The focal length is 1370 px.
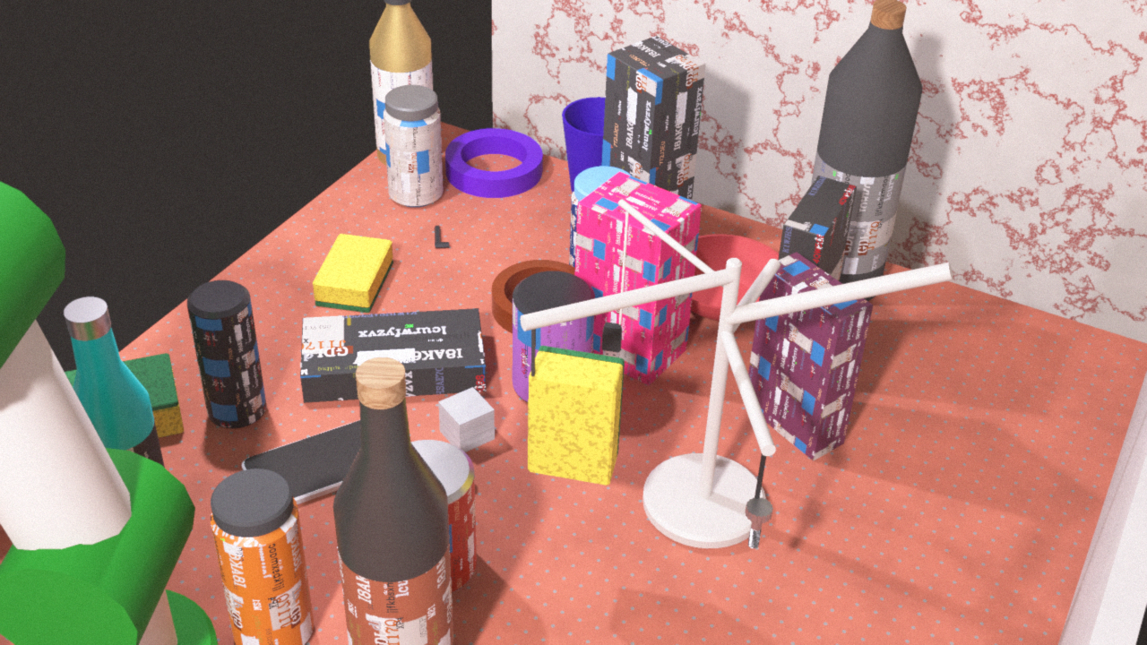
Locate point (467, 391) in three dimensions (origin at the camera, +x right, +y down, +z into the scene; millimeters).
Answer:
(-95, 62, 1227)

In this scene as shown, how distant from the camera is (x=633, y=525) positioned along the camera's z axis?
1.154 metres

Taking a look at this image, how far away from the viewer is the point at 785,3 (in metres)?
1.565

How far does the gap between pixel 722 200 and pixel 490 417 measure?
657 mm

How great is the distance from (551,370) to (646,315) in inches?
10.42

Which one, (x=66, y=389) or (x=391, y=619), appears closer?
(x=66, y=389)

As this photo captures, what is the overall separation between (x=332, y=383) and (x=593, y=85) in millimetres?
672

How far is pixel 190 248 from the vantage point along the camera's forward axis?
279.5 cm

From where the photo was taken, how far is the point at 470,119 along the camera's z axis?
322.9 centimetres

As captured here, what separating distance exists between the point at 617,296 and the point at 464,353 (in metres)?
0.320

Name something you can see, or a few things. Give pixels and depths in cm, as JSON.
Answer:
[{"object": "plug", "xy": [611, 339], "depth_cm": 116.0}, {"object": "bolt", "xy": [758, 516], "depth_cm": 96.1}]

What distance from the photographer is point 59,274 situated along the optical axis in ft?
2.743

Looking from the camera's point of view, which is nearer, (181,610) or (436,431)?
(181,610)

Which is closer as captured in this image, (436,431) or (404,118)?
(436,431)

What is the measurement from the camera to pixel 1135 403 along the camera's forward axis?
50.97 inches

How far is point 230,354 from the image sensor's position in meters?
1.174

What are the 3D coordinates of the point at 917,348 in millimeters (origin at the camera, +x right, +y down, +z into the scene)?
(339, 25, 1350)

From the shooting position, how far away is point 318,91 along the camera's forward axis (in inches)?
130.33
